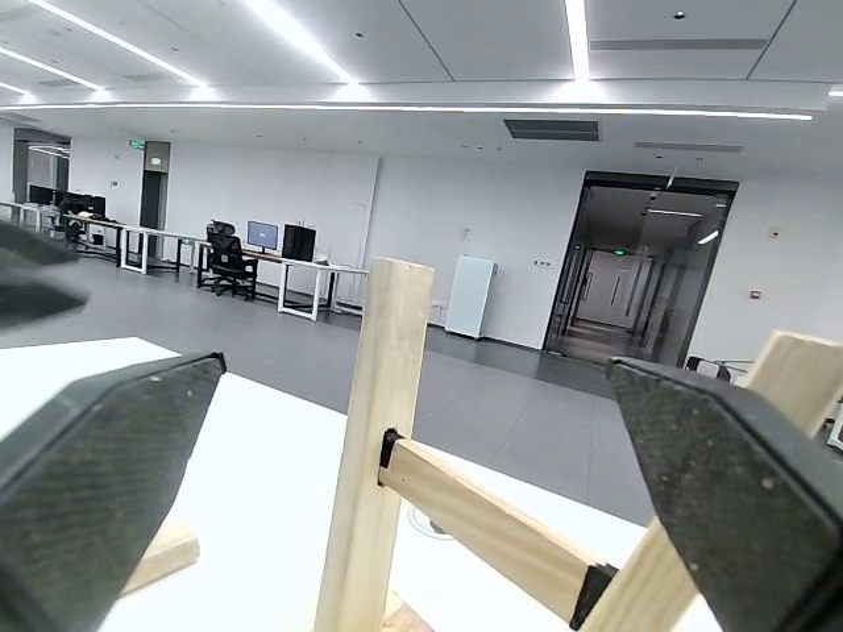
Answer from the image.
How much does the wooden bar at pixel x=514, y=543 measure along its longest side? 10.2 cm.
